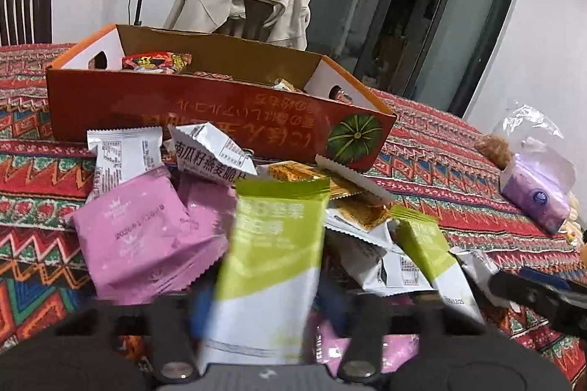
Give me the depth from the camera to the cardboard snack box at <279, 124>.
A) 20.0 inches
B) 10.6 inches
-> B
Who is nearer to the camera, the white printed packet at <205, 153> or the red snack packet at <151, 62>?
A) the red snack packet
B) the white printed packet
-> B
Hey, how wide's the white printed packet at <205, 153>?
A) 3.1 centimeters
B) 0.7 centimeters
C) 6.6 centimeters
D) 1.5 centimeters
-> A
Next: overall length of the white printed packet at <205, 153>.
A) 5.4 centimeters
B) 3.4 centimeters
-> A
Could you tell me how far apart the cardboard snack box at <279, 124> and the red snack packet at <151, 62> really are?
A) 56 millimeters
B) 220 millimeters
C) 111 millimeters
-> B
